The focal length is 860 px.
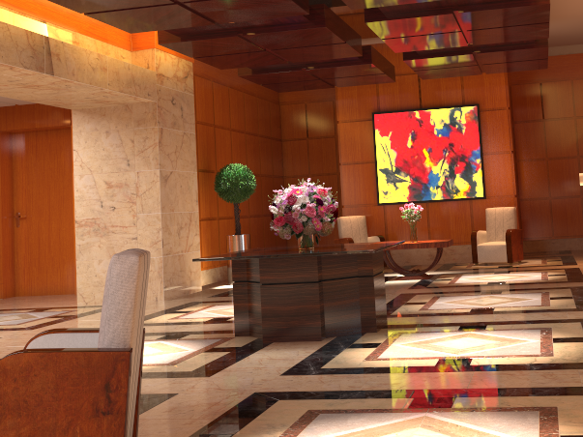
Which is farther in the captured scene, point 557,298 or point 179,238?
point 179,238

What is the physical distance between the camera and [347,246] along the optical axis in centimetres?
816

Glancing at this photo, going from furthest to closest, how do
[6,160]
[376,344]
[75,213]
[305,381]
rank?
[6,160], [75,213], [376,344], [305,381]

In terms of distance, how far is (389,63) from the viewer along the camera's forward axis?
47.2ft

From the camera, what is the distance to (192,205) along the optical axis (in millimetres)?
13096

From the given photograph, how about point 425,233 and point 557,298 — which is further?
point 425,233

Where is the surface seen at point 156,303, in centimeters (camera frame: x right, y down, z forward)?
(-179, 111, 1182)

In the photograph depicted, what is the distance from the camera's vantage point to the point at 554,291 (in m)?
9.87

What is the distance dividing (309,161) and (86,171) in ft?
23.2

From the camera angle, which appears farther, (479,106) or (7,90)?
(479,106)

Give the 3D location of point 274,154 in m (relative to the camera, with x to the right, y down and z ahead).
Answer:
(-0.36, -1.36, 18.13)

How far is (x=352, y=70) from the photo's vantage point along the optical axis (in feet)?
43.9

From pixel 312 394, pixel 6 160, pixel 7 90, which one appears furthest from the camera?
pixel 6 160

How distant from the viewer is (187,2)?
28.5 feet

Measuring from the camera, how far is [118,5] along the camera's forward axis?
8660 millimetres

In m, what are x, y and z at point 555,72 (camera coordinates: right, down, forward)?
(5.42, -2.98, 17.05)

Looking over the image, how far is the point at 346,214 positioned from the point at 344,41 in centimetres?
551

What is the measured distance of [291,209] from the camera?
782cm

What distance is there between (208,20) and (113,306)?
635cm

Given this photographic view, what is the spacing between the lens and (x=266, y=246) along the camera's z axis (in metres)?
17.4

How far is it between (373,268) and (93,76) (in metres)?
4.64

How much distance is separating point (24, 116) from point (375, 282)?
8.45 metres

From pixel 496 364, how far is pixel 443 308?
126 inches
